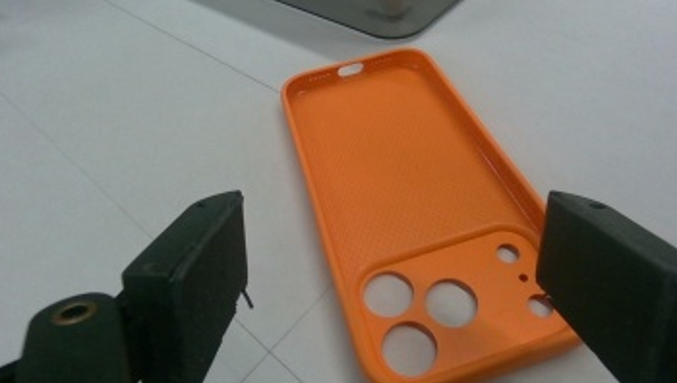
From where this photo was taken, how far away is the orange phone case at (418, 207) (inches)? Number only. 6
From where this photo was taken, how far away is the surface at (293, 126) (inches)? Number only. 7
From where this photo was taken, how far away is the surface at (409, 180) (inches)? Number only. 7
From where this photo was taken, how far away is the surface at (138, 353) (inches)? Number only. 3
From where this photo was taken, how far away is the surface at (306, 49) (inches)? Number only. 9
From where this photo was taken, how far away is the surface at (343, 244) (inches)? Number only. 6
